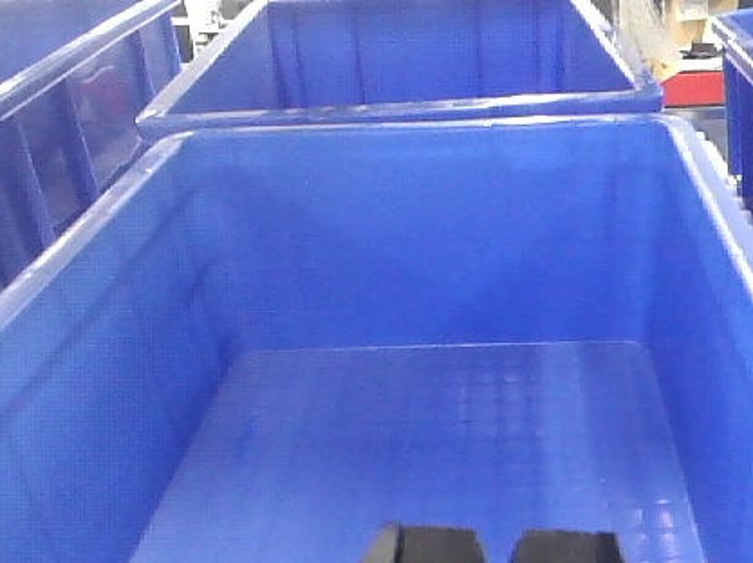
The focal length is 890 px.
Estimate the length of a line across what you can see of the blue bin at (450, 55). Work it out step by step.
Physical size ≈ 34.5 cm
Opposite edges: (185, 71), (627, 46)
Apparent size = √((627 - 185)² + (71 - 46)²) = 443 px
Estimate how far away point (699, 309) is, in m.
0.45
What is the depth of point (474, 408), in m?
0.56
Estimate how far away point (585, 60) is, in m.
0.81
